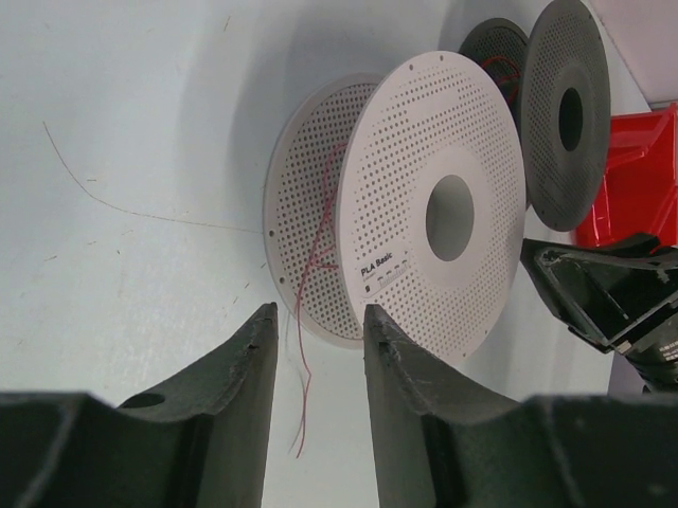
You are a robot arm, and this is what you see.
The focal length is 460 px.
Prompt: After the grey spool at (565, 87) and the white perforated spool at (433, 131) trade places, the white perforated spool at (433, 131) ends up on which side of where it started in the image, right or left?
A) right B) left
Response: A) right

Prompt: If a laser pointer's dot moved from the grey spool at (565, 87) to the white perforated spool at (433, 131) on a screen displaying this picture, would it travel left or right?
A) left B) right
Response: A) left

